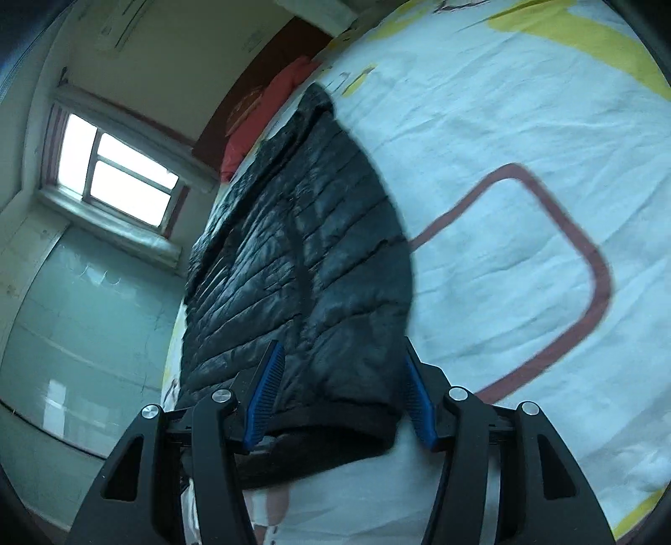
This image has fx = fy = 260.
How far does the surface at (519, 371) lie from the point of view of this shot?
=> Roughly 6.7 centimetres
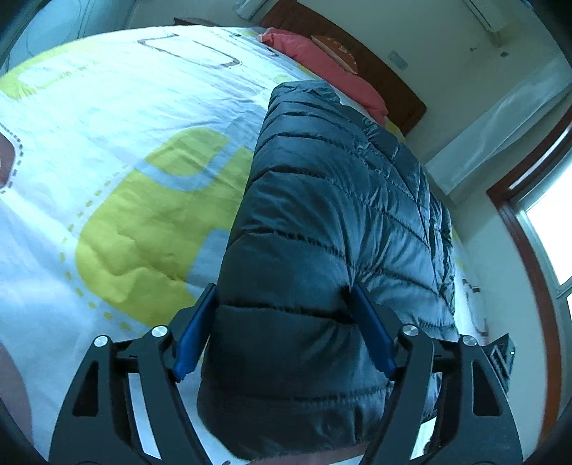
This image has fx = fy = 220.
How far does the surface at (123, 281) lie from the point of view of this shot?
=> Roughly 10.8 centimetres
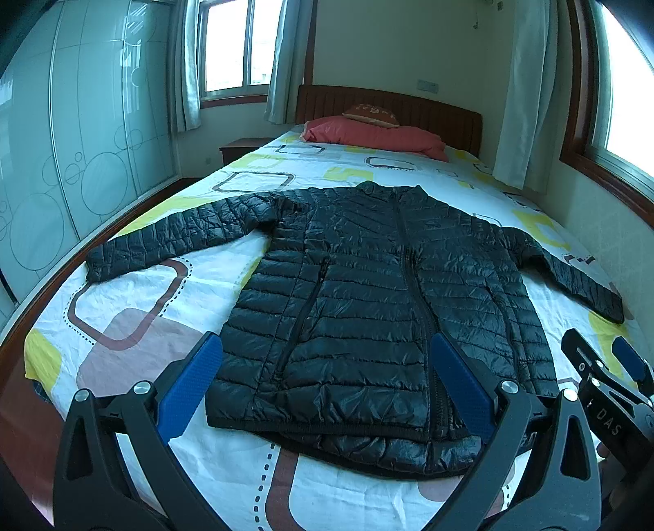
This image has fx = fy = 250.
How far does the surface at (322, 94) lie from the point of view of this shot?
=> Roughly 152.8 centimetres
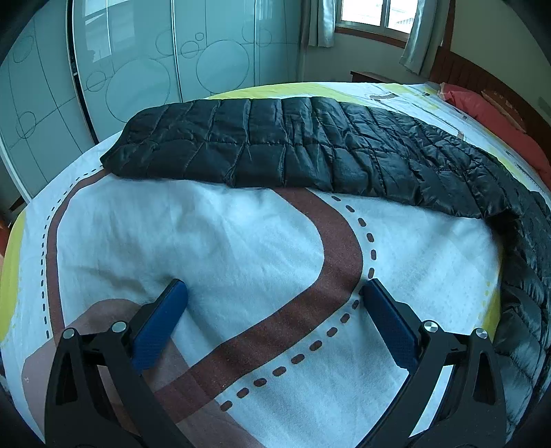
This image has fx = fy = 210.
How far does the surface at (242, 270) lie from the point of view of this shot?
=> Roughly 10.3 centimetres
